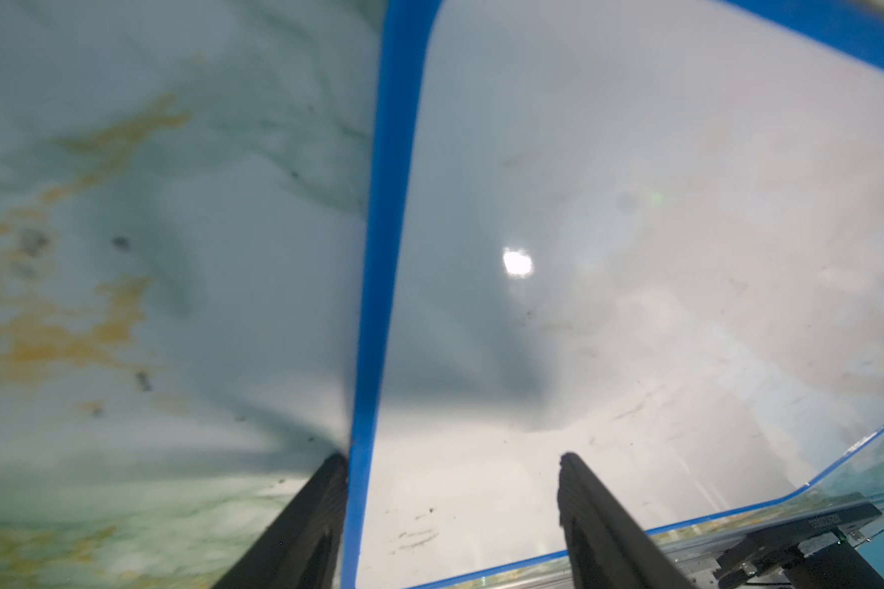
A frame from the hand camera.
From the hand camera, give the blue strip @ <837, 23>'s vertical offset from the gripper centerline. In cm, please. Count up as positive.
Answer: 9.9
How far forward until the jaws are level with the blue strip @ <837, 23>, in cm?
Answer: 0.8
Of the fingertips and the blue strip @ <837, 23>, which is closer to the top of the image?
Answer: the blue strip @ <837, 23>
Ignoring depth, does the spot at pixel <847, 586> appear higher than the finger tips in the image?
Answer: no
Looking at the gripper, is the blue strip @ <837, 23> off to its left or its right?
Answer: right
